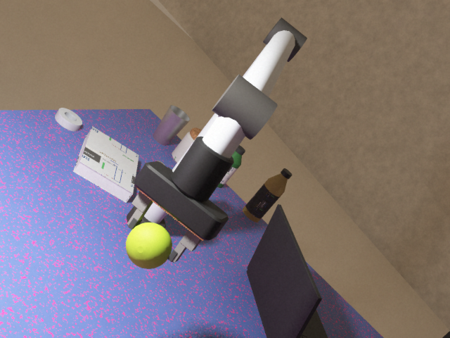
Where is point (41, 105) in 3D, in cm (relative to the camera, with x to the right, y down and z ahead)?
(-93.0, -31.8, 322.9)

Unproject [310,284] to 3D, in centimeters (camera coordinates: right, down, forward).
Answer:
(16.2, 21.8, 121.3)

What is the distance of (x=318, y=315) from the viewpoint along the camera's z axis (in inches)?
60.94

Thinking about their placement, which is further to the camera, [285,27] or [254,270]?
[254,270]

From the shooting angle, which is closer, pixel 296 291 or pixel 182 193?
pixel 182 193

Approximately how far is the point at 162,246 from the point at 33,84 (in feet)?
8.788

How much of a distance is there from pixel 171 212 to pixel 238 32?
5478 mm

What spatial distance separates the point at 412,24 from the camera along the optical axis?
5.089 m

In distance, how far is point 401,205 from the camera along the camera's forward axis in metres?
4.921

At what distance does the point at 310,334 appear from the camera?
4.743ft

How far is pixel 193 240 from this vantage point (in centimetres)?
90.8

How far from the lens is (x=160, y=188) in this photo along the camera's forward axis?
0.897 meters

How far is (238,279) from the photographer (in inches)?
57.42

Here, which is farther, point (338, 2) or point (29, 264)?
point (338, 2)

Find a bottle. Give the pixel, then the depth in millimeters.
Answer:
(266, 196), 1747 millimeters

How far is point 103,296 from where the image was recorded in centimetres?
109.8

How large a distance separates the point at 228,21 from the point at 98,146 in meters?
5.041

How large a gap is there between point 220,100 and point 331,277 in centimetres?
322.2

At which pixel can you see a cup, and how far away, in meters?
(171, 124), 1.756 meters
